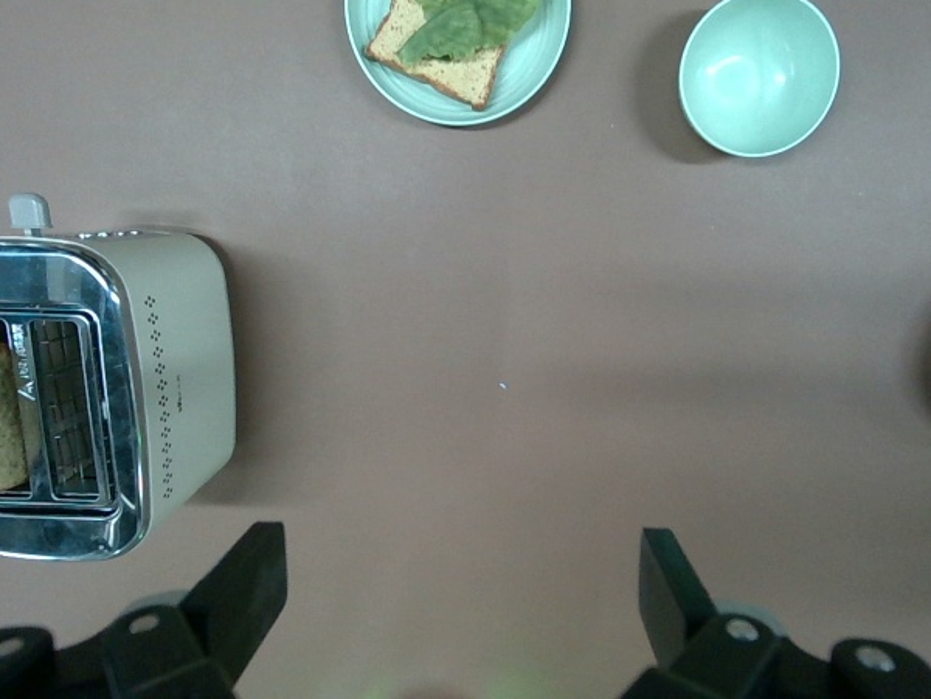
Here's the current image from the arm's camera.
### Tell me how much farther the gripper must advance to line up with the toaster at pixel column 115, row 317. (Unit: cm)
26.6 cm.

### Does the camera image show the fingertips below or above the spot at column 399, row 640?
Above.

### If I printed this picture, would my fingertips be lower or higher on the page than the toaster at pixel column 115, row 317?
Lower.

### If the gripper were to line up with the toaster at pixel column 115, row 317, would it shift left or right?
Left.

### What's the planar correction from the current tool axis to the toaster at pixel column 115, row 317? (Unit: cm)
Left 26.5 cm / up 5.0 cm.

